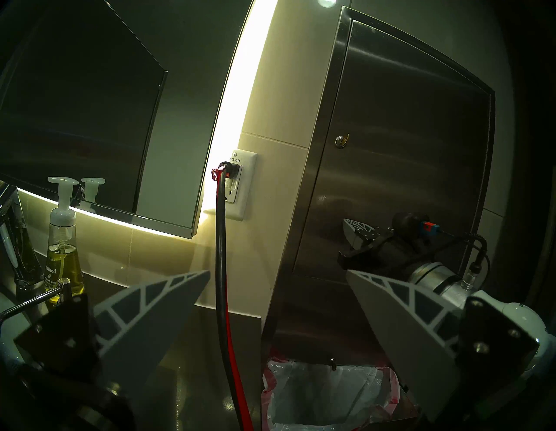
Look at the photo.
Q1. what depth is point (150, 60) at
Give it in m. Just the number.
A1. 0.279

Q2. Which of point (184, 140) and point (338, 210) is at the front, depth-wise?
A2. point (184, 140)

Q3. camera to point (298, 205) distance pls
Give it in m. Just the number.
A3. 0.379

